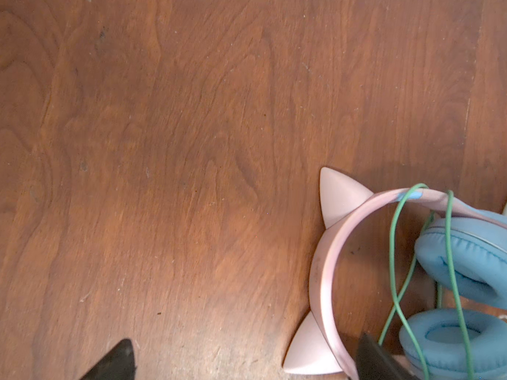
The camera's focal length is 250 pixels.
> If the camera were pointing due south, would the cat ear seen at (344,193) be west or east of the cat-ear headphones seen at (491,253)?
East
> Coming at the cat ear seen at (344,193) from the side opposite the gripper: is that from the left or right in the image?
Right
